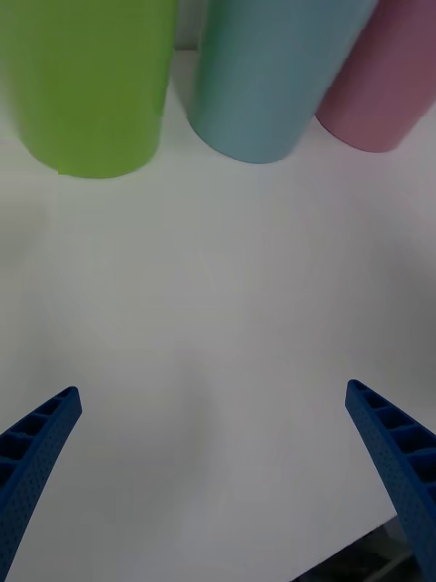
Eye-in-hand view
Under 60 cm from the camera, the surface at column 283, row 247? Yes.
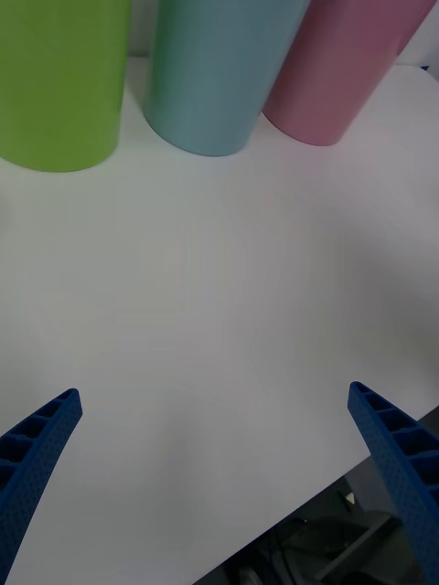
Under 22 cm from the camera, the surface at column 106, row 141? No.
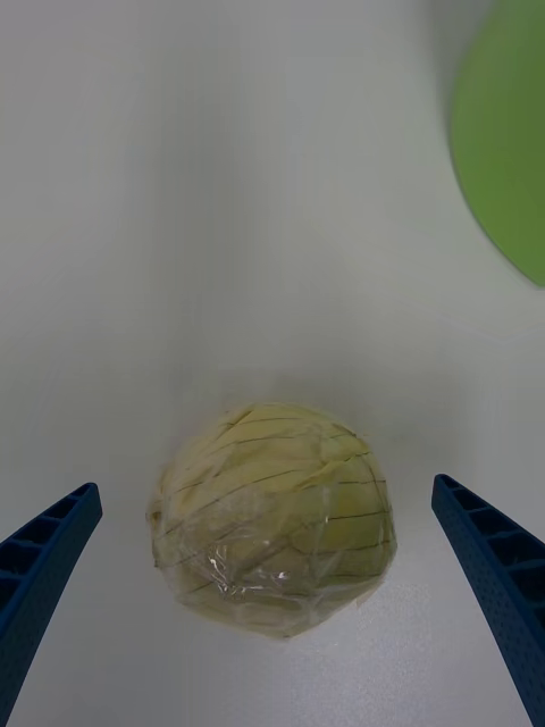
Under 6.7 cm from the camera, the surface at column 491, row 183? No.
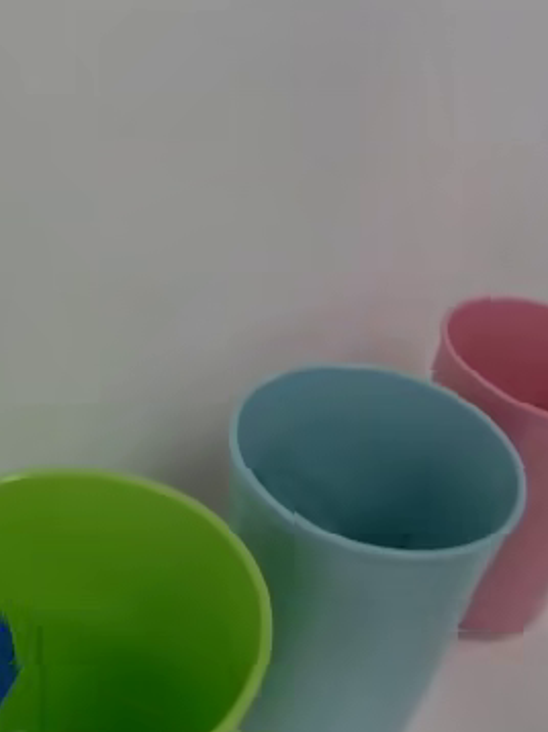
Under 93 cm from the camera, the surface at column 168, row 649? Yes.
